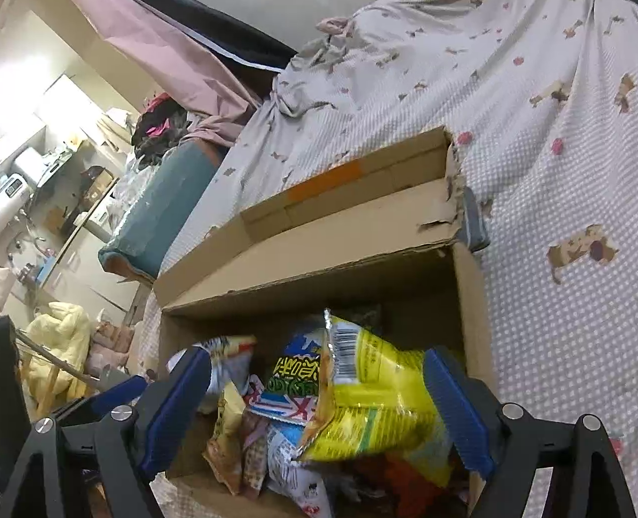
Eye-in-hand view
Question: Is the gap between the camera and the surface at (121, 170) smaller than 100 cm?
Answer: Nope.

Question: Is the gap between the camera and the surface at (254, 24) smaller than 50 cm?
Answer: Nope.

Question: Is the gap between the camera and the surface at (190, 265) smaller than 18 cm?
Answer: Nope.

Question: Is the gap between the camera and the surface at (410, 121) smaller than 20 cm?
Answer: Nope.

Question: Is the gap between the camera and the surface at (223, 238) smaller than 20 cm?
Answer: Nope.

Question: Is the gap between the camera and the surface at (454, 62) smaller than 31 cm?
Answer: Nope.

